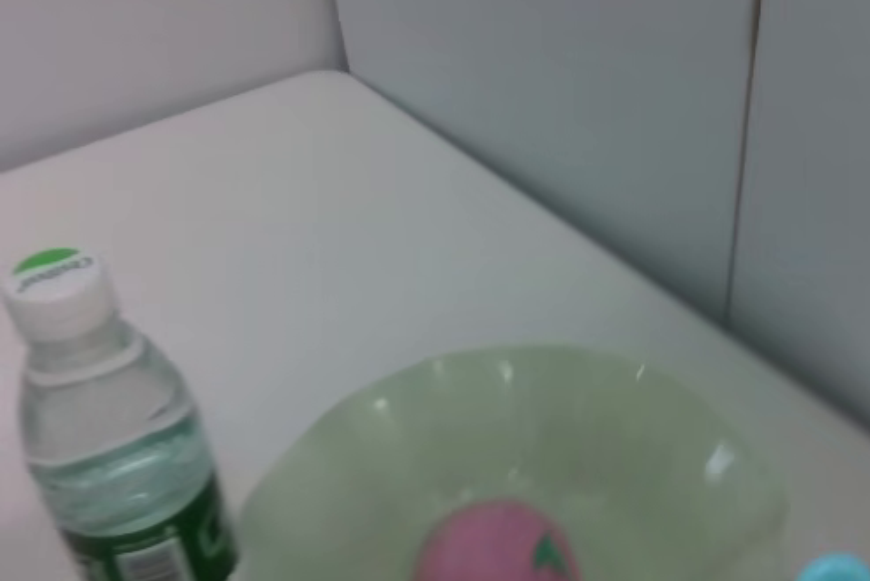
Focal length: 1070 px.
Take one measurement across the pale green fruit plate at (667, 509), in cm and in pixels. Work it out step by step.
Physical size ≈ 20.9 cm
Opposite edges: (244, 550), (777, 550)
Size in pixels = 777 - 244 = 533 px
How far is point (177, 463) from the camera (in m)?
0.384
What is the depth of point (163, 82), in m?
0.782
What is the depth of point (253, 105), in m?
0.800
